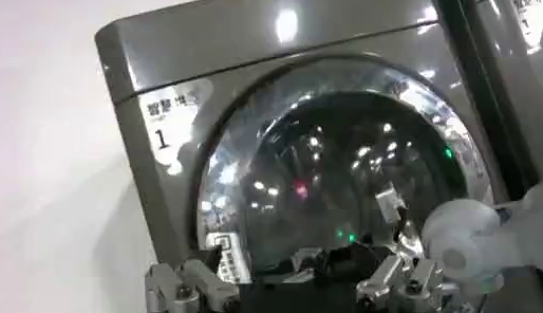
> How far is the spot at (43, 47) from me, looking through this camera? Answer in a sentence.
From the look of it, the spot at (43, 47) is 1205 mm from the camera.
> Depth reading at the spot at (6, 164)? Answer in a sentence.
The spot at (6, 164) appears at a camera distance of 1104 mm.
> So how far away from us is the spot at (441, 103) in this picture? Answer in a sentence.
The z-distance from the camera to the spot at (441, 103) is 618 mm.
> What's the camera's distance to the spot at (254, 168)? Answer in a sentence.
From the look of it, the spot at (254, 168) is 553 mm from the camera.
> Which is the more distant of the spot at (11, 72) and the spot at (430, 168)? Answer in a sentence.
As for the spot at (11, 72) and the spot at (430, 168), the farther away is the spot at (11, 72).
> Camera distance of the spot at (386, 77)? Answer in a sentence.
In this image, the depth of the spot at (386, 77) is roughly 603 mm.
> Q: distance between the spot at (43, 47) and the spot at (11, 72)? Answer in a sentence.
Going straight from the spot at (43, 47) to the spot at (11, 72) covers 135 mm.
